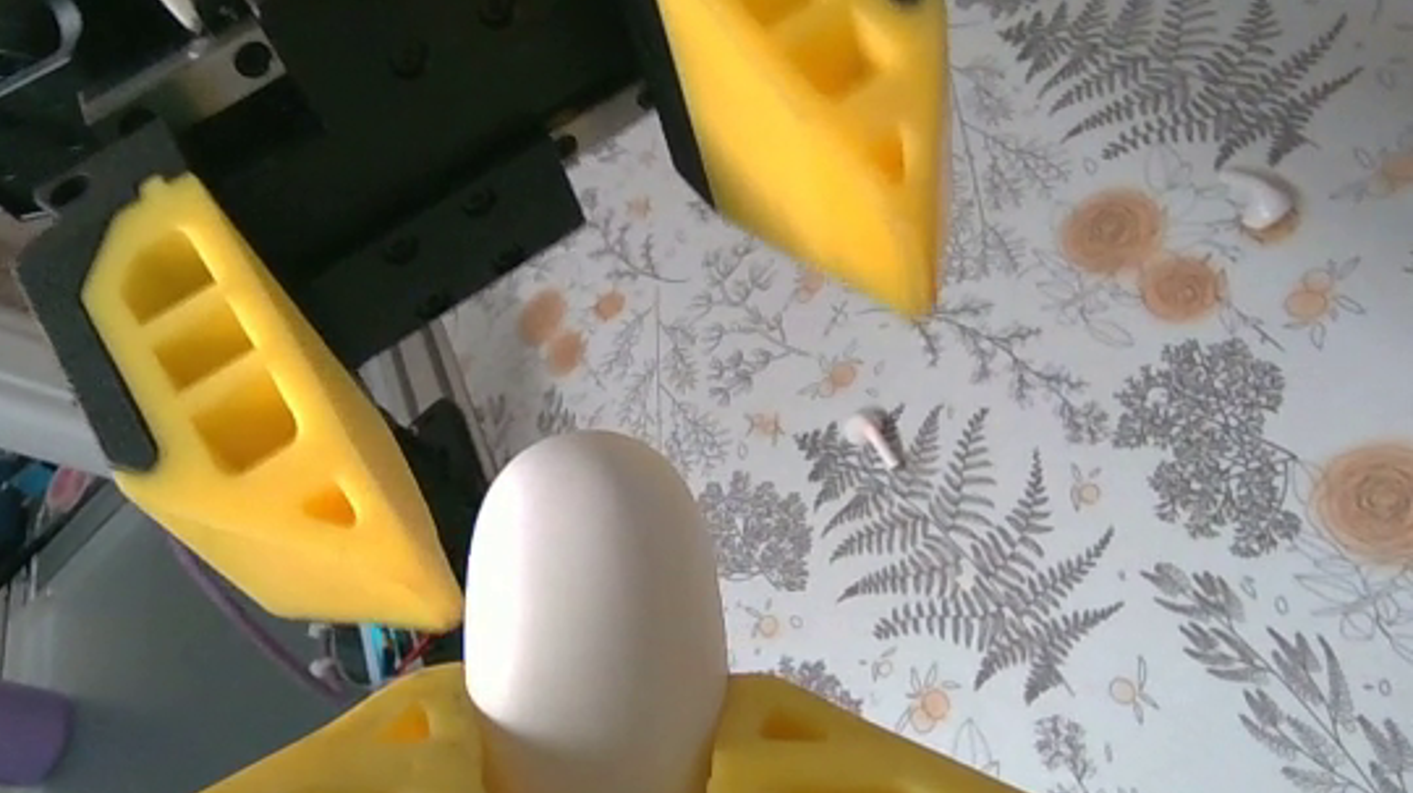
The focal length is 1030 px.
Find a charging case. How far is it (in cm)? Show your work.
Location: (590, 611)
Edges: (472, 701), (723, 701)
Size in pixels = 723 − 472 = 251 px
Real size ≈ 2.0 cm
Depth = focal length × real size / size in pixels = 1030 × 2.0 / 251 = 8.2 cm
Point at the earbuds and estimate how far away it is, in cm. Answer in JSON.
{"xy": [1254, 194], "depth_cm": 38.9}
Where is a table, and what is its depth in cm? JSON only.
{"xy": [1204, 584], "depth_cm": 35.1}
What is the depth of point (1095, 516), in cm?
38.4
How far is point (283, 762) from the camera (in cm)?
7.6
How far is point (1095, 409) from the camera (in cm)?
40.2
